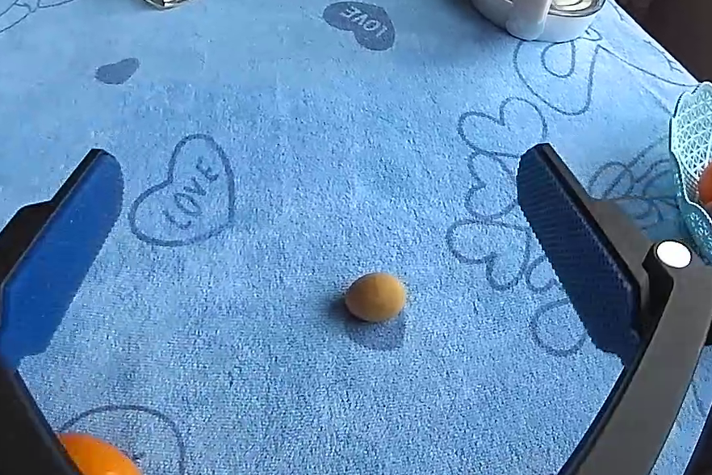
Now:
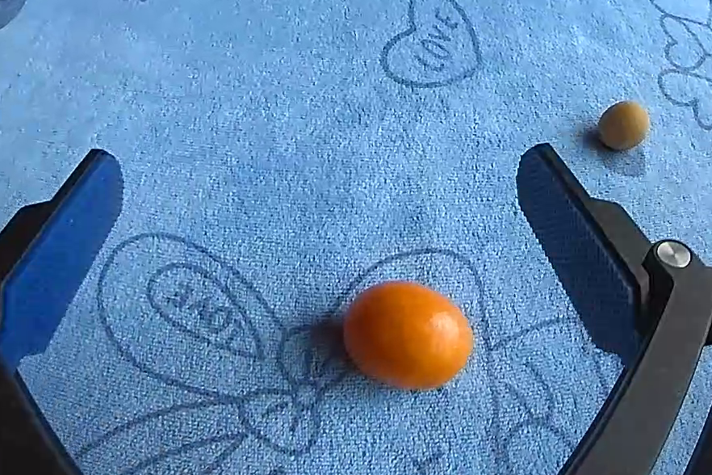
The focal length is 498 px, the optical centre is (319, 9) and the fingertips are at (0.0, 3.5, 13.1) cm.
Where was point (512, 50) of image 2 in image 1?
[271, 206]
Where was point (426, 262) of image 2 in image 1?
[132, 418]
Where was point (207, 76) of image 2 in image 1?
out of view
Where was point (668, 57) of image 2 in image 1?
[467, 205]
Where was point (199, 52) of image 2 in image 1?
out of view
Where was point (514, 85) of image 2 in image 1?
[263, 246]
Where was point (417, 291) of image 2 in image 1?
[100, 447]
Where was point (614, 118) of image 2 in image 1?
[360, 292]
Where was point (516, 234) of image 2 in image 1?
[228, 403]
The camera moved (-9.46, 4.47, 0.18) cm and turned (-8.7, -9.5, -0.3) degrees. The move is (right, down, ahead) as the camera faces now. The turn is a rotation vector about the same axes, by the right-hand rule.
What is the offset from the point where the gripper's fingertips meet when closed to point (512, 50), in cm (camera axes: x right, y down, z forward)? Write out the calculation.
In image 1: (271, 206)
Lens distortion: too large to triangulate
Depth ≈ 27.4 cm
Right of the camera ≈ 11.2 cm
Down from the camera ≈ 2.4 cm
From the fingertips = (right, down, depth) - fingertips = (11.2, 2.4, 27.4) - (0.0, 3.5, 13.1) = (11.2, -1.1, 14.3) cm
Is that point where the fingertips would close? no
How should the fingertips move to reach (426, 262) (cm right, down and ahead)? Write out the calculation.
In image 1: (132, 418)
Lens distortion: too large to triangulate
Depth ≈ 17.5 cm
Right of the camera ≈ 4.2 cm
Down from the camera ≈ 10.0 cm
From the fingertips = (right, down, depth) - fingertips = (4.2, 10.0, 17.5) - (0.0, 3.5, 13.1) = (4.2, 6.5, 4.4) cm
Is that point where the fingertips would close? no
